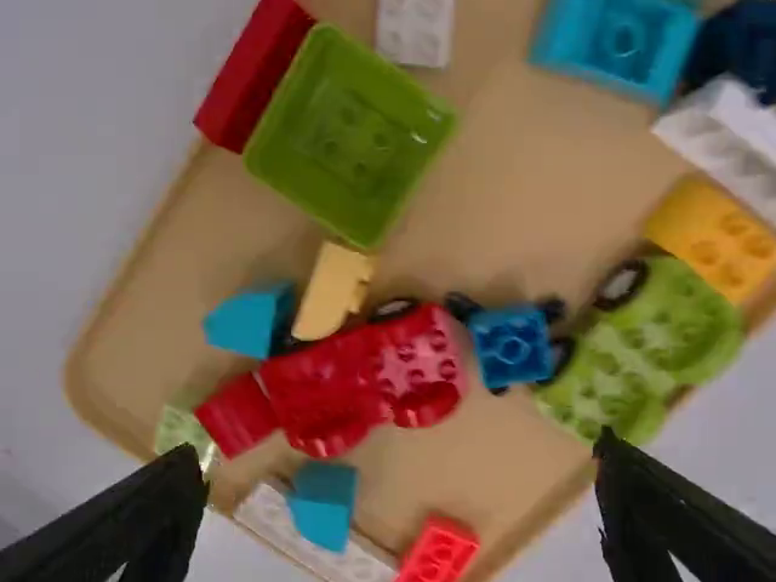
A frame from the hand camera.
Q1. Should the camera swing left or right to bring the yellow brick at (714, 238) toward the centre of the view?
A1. Right.

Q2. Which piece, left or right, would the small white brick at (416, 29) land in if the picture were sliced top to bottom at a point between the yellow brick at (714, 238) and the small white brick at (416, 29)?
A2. Left.

